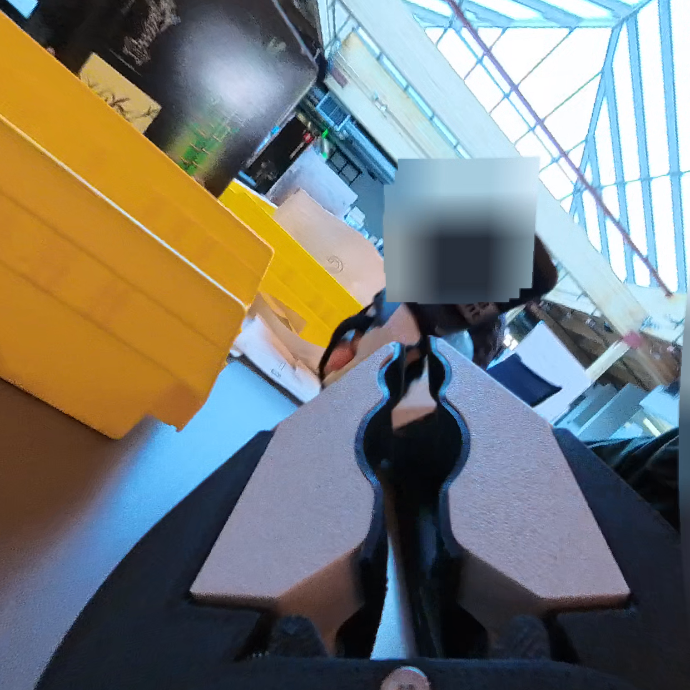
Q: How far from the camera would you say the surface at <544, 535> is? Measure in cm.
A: around 6.5cm
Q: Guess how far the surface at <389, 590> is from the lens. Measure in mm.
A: around 300mm
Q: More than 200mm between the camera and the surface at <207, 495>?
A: nope
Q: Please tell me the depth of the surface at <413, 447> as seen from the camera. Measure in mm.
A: around 451mm
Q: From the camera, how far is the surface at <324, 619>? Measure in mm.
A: around 68mm
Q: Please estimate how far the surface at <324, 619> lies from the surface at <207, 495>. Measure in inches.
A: around 1.2in
